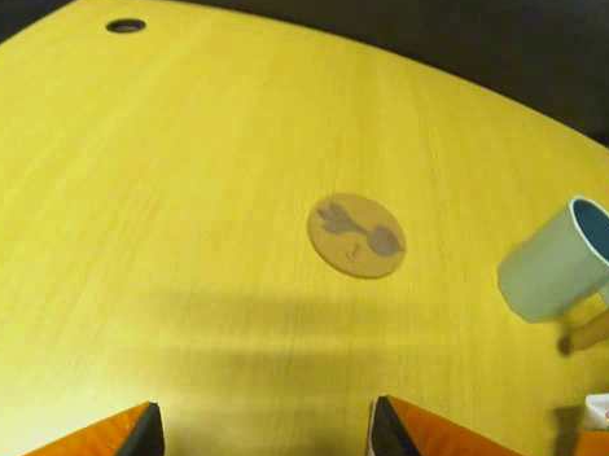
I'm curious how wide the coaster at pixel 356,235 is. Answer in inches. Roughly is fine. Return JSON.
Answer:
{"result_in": 3}
